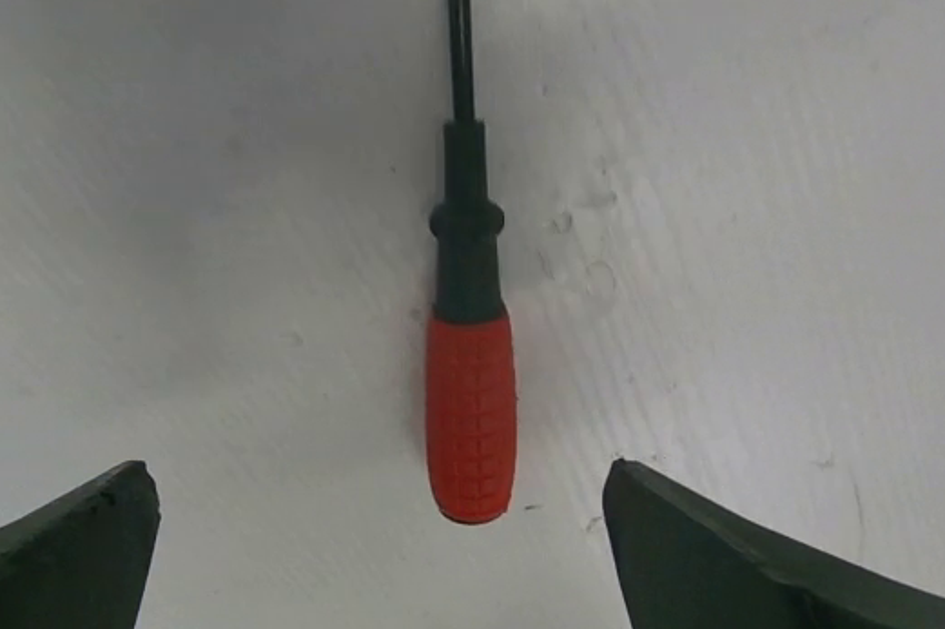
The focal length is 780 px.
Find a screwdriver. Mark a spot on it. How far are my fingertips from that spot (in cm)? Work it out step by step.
Where the fingertips would meet: pixel (384, 471), depth ≈ 14.9 cm
Screwdriver: pixel (470, 361), depth ≈ 18.3 cm
Ahead = object depth - fingertip depth = 18.3 - 14.9 = 3.4 cm
Right of the fingertips ≈ 2.0 cm
Down from the fingertips ≈ -2.2 cm
Straight-line distance = √(ahead² + right² + down²) = √(3.4² + 2.0² + (-2.2)²) = 4.5 cm
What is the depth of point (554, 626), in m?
0.254
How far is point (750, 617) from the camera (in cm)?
8.8
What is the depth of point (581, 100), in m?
0.169
